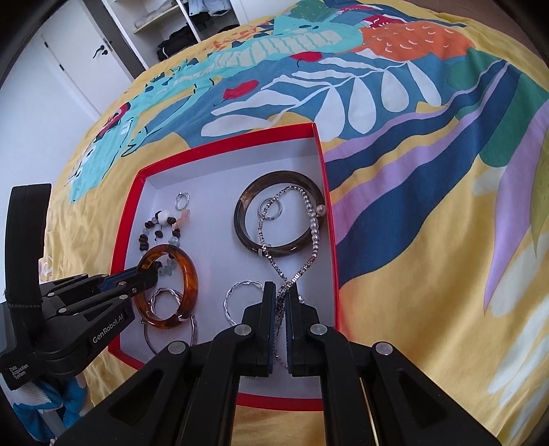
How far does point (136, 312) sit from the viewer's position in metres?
0.18

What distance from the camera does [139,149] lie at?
29.8cm

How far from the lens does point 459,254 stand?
113 mm

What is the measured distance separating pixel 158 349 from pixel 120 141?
47.7 cm

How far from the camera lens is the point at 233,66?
338 mm

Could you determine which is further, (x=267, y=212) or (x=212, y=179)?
(x=212, y=179)

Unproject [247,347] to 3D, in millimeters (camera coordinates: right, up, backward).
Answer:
(-12, -41, -68)

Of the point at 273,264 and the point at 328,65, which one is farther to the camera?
the point at 328,65

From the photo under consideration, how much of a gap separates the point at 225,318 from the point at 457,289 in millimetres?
177

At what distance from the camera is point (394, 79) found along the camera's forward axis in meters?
0.20

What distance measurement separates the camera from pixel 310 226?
0.16m

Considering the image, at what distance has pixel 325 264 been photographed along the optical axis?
0.15 metres

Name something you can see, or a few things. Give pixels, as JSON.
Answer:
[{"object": "silver chain", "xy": [271, 247]}, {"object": "dark bangle", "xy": [247, 226]}]

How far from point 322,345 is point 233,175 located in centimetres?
18.1

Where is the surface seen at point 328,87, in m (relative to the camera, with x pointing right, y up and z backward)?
(0.064, 0.190, -0.223)

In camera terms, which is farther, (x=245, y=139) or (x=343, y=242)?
(x=245, y=139)

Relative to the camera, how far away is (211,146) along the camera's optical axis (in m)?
0.18
